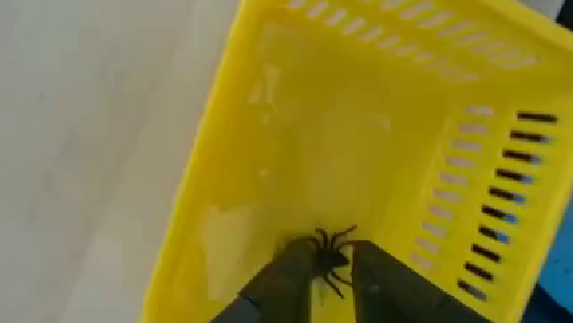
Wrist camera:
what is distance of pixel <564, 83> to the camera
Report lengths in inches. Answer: 5
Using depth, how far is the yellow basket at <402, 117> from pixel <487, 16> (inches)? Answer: 2
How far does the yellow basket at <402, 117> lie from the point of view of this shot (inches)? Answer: 7
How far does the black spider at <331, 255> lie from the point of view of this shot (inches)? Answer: 7
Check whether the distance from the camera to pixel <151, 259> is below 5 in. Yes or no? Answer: no
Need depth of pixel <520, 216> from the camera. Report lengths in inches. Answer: 6
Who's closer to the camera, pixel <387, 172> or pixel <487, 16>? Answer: pixel <487, 16>
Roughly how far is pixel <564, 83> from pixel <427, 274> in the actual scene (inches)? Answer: 3
